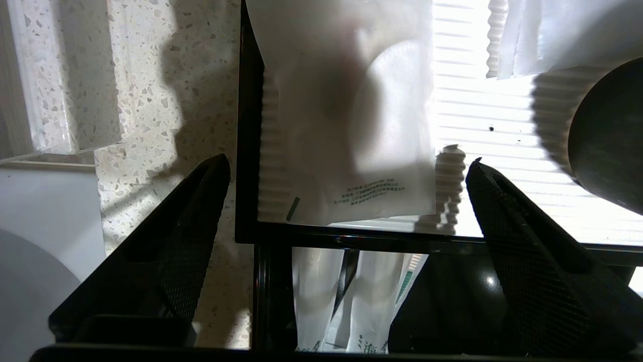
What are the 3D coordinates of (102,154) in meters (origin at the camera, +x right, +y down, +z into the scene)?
(-0.131, -0.019, 0.194)

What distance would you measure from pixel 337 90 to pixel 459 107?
0.167 feet

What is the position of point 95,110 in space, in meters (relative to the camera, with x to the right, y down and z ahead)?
(-0.117, -0.039, 0.167)

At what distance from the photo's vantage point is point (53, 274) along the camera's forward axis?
18.85 inches

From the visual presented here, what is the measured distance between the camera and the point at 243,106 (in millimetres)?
128

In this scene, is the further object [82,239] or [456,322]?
[82,239]

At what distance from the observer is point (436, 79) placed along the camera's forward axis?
0.13 meters

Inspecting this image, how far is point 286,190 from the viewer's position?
138 millimetres

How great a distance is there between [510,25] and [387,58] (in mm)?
50

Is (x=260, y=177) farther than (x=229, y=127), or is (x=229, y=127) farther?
(x=229, y=127)

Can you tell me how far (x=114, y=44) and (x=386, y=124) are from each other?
158 millimetres

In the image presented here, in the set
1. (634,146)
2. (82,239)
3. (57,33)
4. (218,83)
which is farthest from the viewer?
(82,239)

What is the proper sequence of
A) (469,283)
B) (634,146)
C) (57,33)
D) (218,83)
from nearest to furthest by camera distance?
(634,146)
(57,33)
(218,83)
(469,283)

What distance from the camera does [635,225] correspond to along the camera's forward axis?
15.1cm

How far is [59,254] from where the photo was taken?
461 mm

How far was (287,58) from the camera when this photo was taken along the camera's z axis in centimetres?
12.4

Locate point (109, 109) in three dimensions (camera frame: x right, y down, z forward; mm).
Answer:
(-117, -42, 179)

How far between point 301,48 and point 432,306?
20.5 cm

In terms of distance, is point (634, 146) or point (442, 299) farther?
point (442, 299)

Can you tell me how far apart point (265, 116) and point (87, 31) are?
109 mm

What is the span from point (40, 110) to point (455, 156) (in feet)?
0.61

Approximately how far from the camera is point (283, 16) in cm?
11.9

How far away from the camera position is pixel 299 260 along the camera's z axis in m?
0.19
